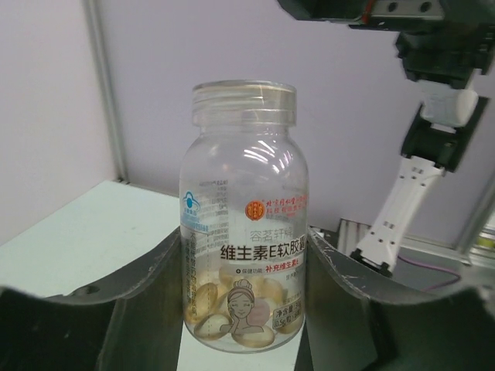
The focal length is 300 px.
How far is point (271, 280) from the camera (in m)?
0.11
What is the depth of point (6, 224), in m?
0.69
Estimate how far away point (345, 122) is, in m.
0.72
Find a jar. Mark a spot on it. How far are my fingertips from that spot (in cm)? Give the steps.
Where the fingertips would meet: pixel (246, 223), depth: about 14.9 cm
Jar: pixel (244, 224), depth: about 10.7 cm
Ahead = object depth - fingertip depth = 10.7 - 14.9 = -4.2 cm
Right of the fingertips: about 0.0 cm
Down from the fingertips: about -0.5 cm
Straight-line distance = sqrt(ahead^2 + right^2 + down^2) = sqrt((-4.2)^2 + 0.0^2 + (-0.5)^2) = 4.2 cm
